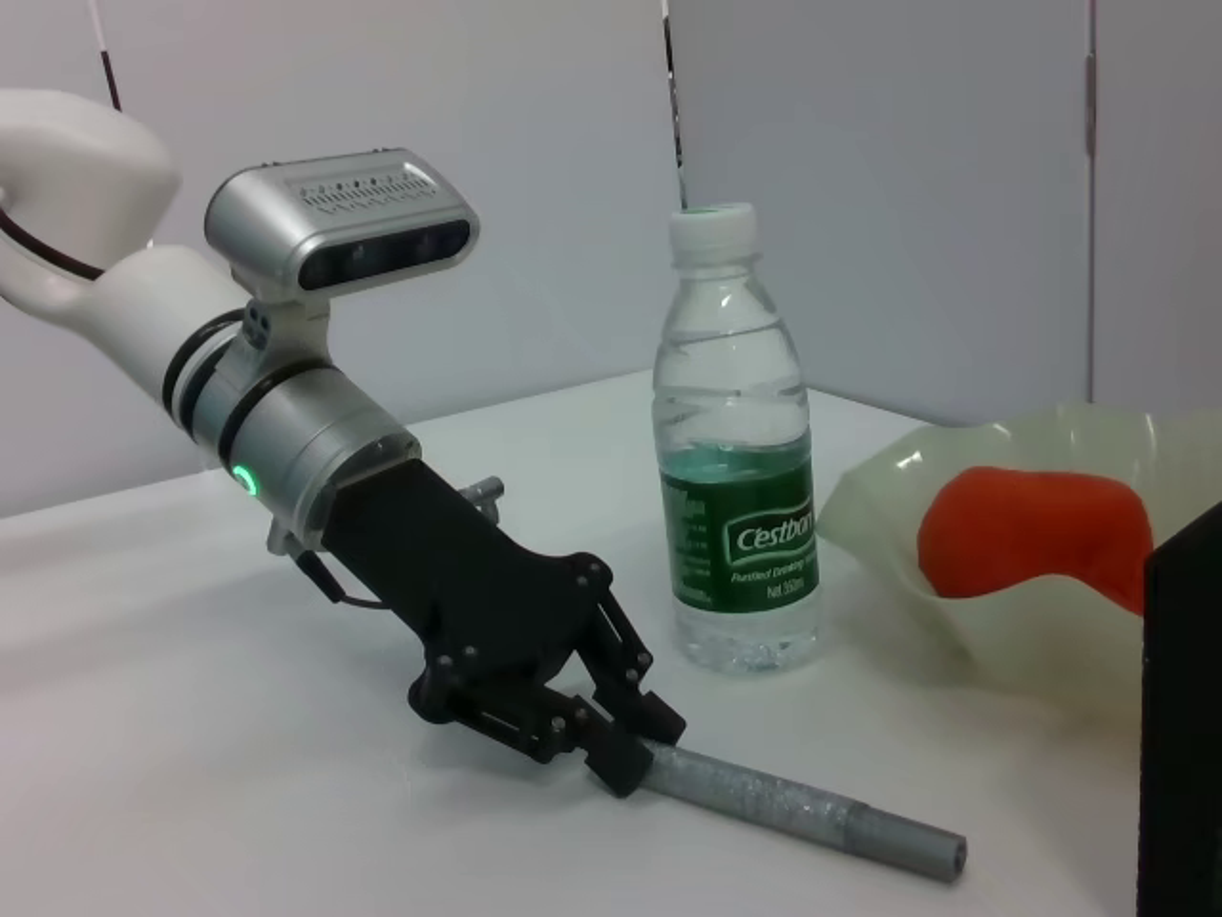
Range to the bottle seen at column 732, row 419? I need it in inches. 16.5 in
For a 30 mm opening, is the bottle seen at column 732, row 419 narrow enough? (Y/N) N
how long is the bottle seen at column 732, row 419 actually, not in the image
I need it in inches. 6.9 in
